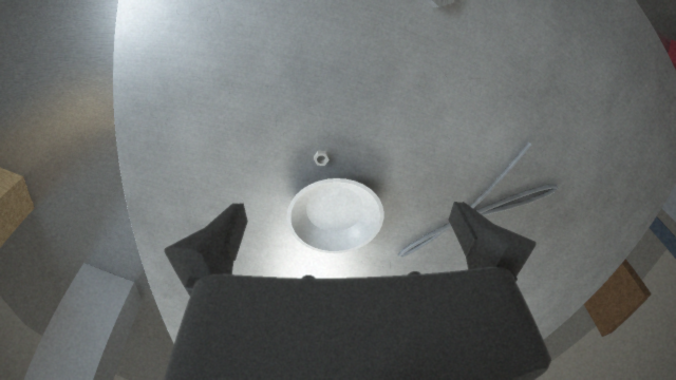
Measured against the claw, the nut at pixel (321,162) lies left.
The bowl at pixel (335,215) lies ahead of the gripper tips, along the gripper axis, by 7.3cm.
Of the point at (161,287) and the point at (513,164), the manipulator's fingertips sit nearer to the point at (513,164).
The point at (372,178) lies roughly 8.7cm from the fingertips.
The forward distance from the fingertips along the approach axis to the nut at pixel (321,162) is 7.5cm.
The side-to-side move that centers the gripper on the bowl at pixel (335,215) is 0.7cm left.
